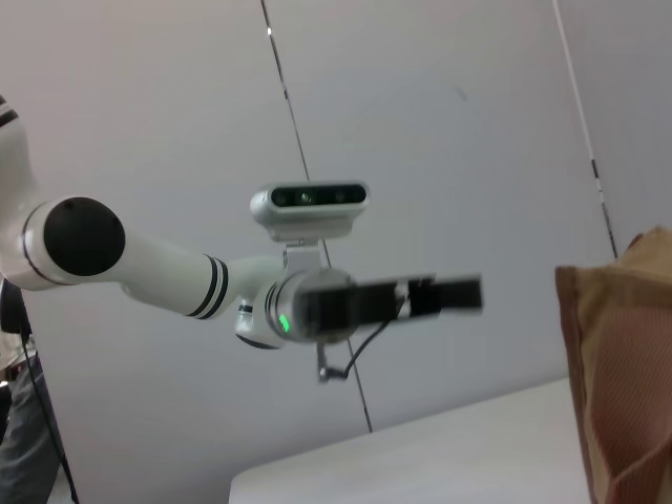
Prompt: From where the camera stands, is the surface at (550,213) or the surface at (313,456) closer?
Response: The surface at (313,456).

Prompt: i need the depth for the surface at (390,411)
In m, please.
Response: Approximately 0.901 meters.

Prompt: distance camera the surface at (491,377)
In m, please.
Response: Approximately 0.917 meters.

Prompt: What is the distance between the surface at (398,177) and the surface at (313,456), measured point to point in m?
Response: Approximately 0.389 meters.

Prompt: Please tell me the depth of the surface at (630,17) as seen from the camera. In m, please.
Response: Approximately 0.807 meters.

